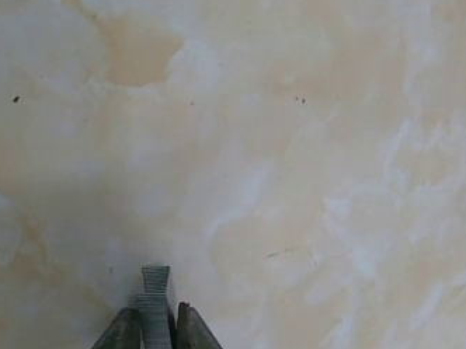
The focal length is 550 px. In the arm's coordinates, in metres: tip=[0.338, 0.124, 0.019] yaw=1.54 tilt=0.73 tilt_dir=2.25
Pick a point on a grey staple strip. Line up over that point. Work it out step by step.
Grey staple strip: pixel (152, 303)
Where the gripper would land: (158, 318)
Gap right in the image: about 0.000 m
Gap up in the image: about 0.003 m
Image right, in the arm's axes = (cos(yaw), sin(yaw)) = (cos(1.54), sin(1.54)) = (0.031, 1.000)
Image up, in the arm's axes = (-sin(yaw), cos(yaw)) = (-1.000, 0.031)
Move = gap right * image right + gap up * image up = 0.000 * (0.031, 1.000) + 0.003 * (-1.000, 0.031) = (-0.003, 0.000) m
Target = tip + move = (0.338, 0.124) + (-0.003, 0.000) = (0.335, 0.124) m
Distance to move = sqrt((-0.003)^2 + 0.000^2) = 0.003 m
Lined up to begin with (within 0.02 m)? 0.003 < 0.02, so yes
